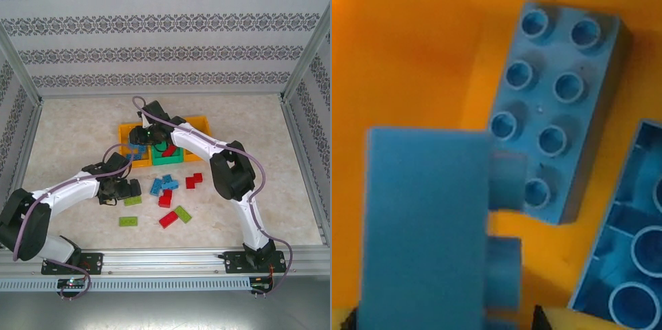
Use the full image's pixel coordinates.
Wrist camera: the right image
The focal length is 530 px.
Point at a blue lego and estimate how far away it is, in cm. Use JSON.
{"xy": [425, 276], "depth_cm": 7.9}
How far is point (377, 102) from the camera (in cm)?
14.8
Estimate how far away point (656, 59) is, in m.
0.161
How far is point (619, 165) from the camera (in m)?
0.163
